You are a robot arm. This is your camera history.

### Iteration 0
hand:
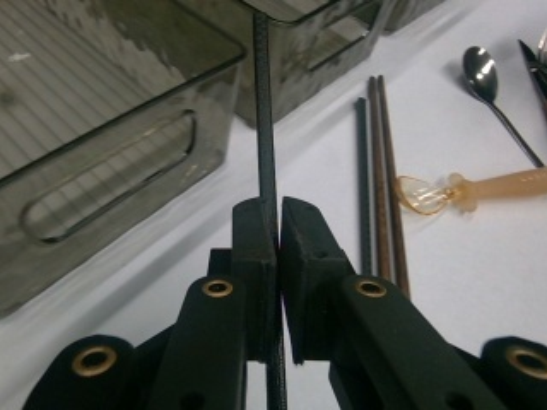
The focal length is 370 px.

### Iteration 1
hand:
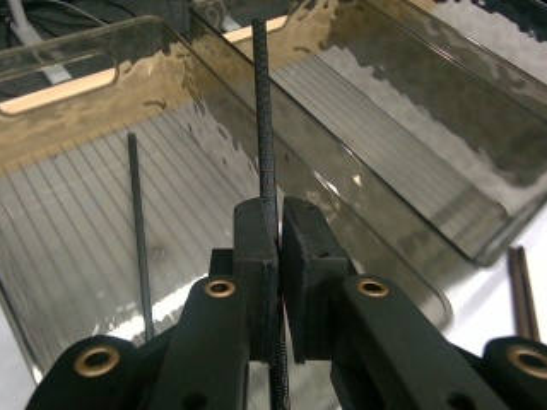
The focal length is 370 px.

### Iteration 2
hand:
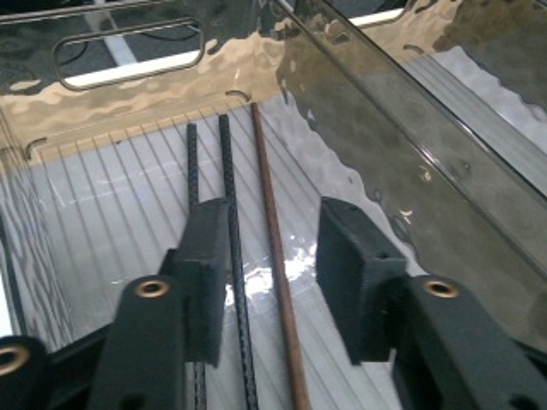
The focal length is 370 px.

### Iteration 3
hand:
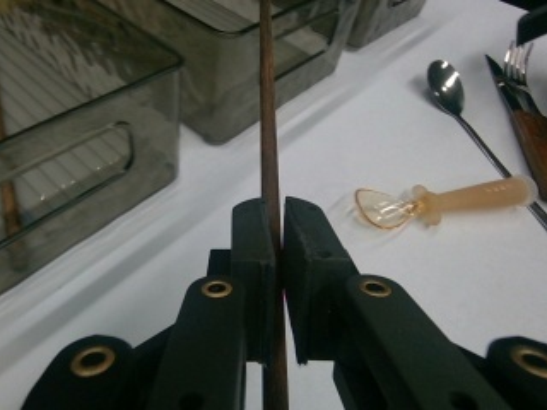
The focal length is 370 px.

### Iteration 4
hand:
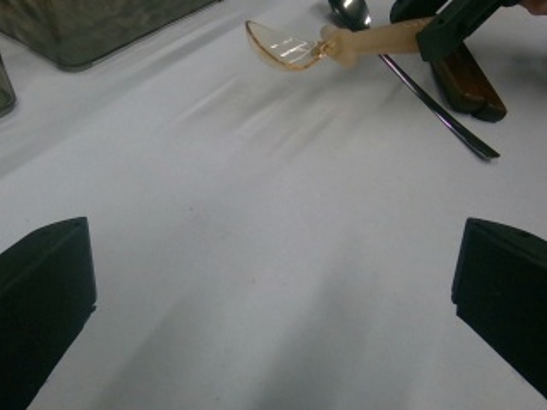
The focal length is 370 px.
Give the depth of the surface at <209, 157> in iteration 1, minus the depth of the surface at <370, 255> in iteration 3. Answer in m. 0.073 m.
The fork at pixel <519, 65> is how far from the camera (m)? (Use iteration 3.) 0.373 m.
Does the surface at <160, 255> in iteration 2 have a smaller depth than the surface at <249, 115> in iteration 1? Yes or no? Yes.
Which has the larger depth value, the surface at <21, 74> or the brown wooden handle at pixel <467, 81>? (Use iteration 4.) The brown wooden handle at pixel <467, 81>.
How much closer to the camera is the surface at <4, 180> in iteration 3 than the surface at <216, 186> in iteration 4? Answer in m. 0.040 m.
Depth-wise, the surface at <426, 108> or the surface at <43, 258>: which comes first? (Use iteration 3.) The surface at <43, 258>.
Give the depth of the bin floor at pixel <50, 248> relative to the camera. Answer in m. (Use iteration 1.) 0.219 m.
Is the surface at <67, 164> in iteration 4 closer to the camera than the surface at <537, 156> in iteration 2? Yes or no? Yes.
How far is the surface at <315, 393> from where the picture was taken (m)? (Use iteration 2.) 0.165 m.
